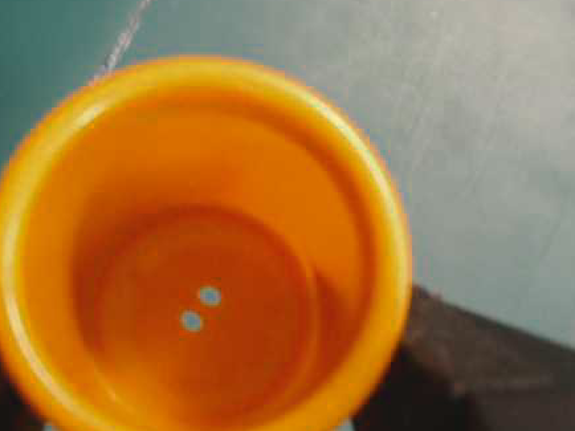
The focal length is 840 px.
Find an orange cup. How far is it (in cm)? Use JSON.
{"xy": [195, 264], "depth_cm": 15.8}
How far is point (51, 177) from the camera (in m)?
0.113
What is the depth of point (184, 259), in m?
0.158
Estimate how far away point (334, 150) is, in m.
0.115
